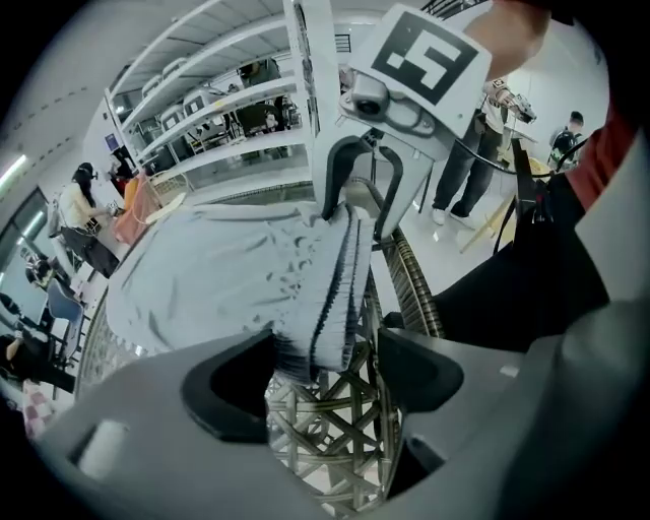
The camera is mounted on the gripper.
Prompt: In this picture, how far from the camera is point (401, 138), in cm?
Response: Roughly 10cm from the viewpoint.

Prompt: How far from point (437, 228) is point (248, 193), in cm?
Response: ~140cm

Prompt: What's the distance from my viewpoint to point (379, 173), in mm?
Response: Around 1699mm.

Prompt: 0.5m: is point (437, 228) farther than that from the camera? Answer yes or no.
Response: Yes.

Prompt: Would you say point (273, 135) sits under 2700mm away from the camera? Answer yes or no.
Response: Yes.

